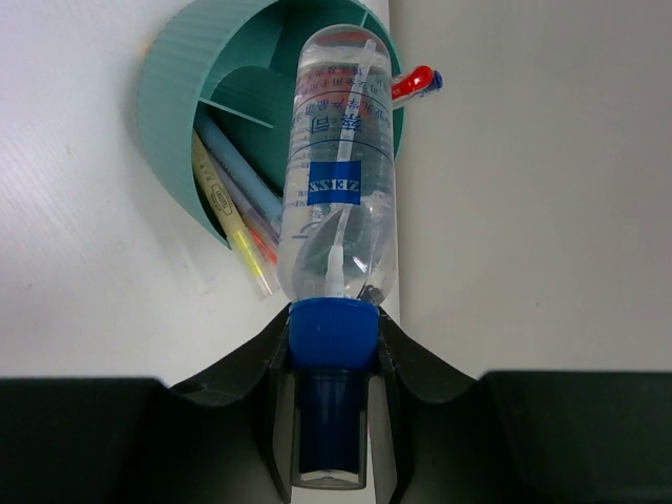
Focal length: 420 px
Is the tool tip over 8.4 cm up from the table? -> yes
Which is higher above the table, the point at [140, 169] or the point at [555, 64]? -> point at [555, 64]
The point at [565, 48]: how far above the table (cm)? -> 14.1
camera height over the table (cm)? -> 26.6
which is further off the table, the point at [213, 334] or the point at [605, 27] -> point at [605, 27]
